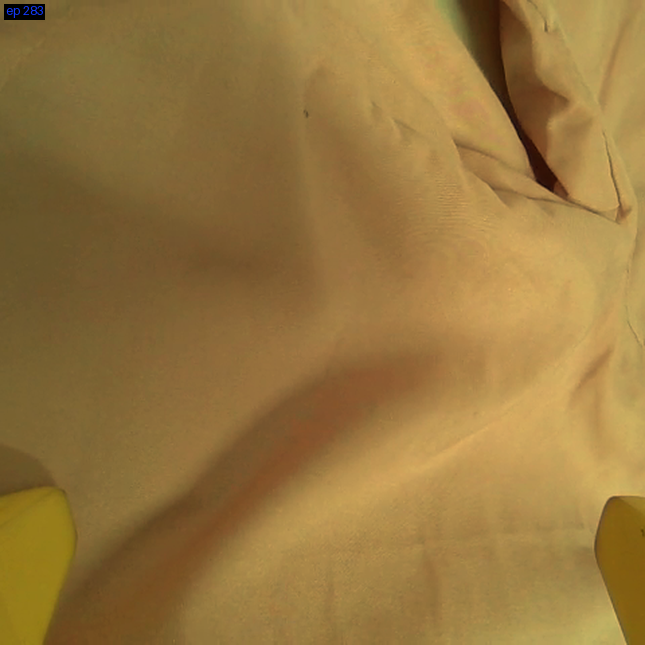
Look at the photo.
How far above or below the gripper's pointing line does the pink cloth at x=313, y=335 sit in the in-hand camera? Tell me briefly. You need 0.9 centimetres up.
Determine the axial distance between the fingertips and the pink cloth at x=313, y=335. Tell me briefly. 5.5 centimetres or so.
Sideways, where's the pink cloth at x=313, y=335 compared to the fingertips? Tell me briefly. From here, 0.5 centimetres to the left.
